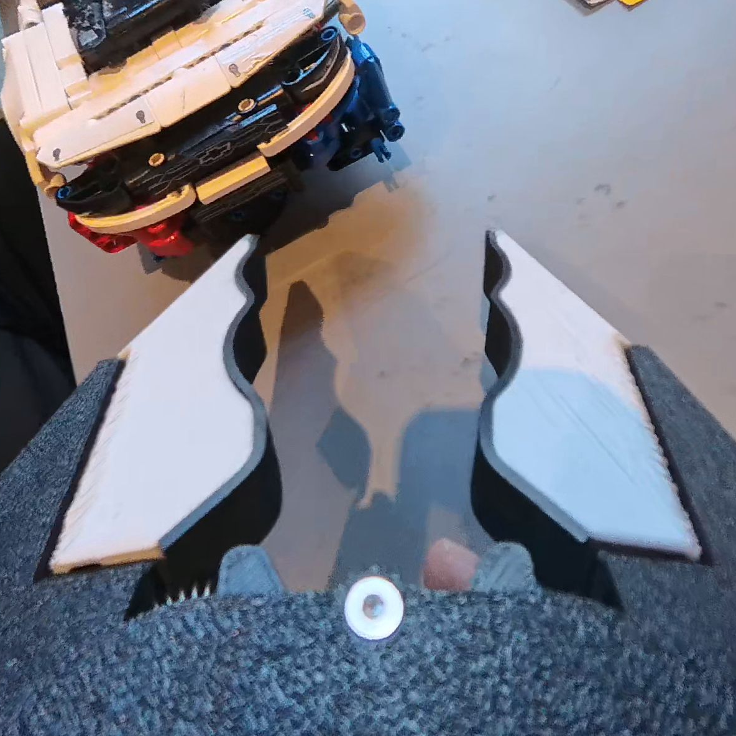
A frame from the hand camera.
The Euclidean distance from the surface at 635,382 to the surface at 446,499 measures 8.3 centimeters.
The real-world distance between the surface at 534,210 and the surface at 163,482 is approximately 15.3 centimeters.
Relative to the camera, the surface at 635,382 sits at a depth of 8.6 centimeters.
The surface at 358,418 appears at a camera distance of 17.1 centimeters.
